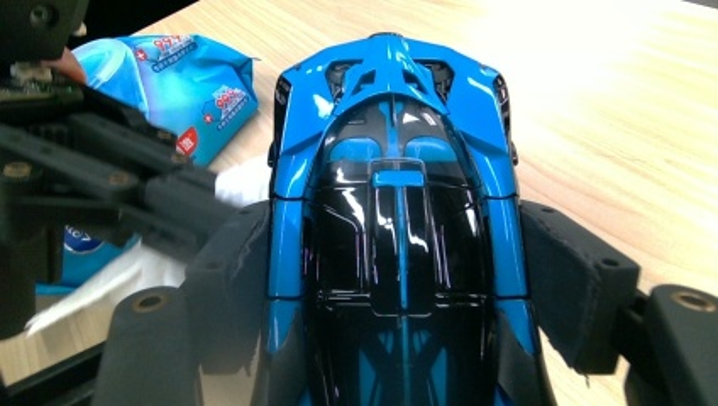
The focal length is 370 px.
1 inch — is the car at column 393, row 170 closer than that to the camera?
No.
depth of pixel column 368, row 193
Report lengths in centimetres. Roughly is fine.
Around 7 centimetres.
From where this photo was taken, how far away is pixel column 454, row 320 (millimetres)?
Around 66 millimetres.
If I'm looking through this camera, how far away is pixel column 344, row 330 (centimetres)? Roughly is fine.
Around 7 centimetres.
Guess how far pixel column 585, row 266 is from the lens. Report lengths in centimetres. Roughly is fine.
Around 6 centimetres.
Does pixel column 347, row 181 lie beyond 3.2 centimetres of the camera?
Yes.
